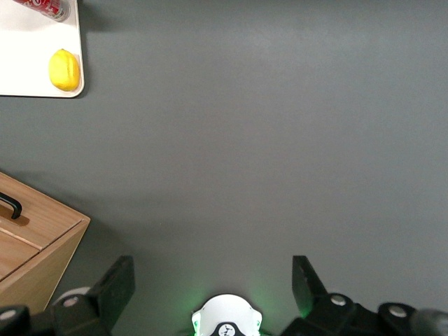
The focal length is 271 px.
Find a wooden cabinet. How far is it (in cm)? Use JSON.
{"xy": [35, 245], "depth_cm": 50.3}
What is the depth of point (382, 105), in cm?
62.7
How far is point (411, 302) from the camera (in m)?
0.756
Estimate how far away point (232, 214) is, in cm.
67.5
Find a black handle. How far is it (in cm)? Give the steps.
Location: (18, 207)
Edge pixels: (4, 193), (19, 217)
Span in the image = √((19 - 4)² + (217 - 193)²) = 28 px
True span ≈ 5.6 cm
Distance from the camera = focal length × true span / span in the image = 271 × 5.6 / 28 = 54.2 cm
